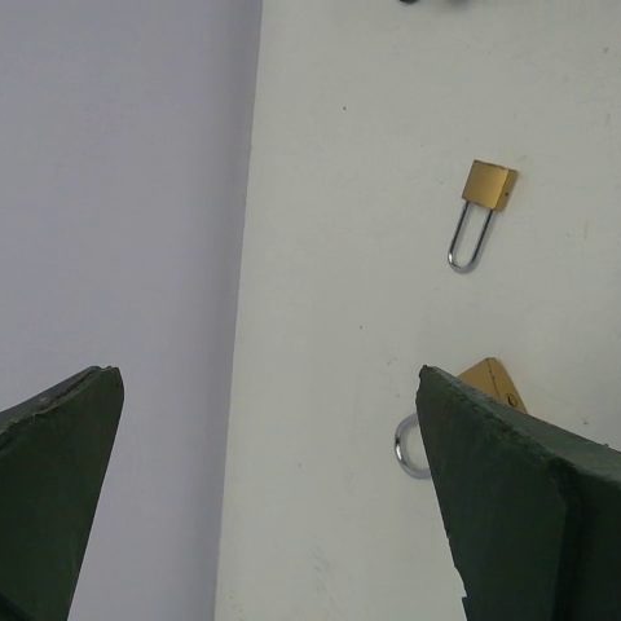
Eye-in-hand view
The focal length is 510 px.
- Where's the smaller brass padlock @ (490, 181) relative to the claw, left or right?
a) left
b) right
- b
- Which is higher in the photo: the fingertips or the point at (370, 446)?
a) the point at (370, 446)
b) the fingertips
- b
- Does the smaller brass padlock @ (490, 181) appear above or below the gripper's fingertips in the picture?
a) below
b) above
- b
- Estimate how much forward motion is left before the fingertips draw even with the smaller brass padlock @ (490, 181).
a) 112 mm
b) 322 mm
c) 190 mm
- c
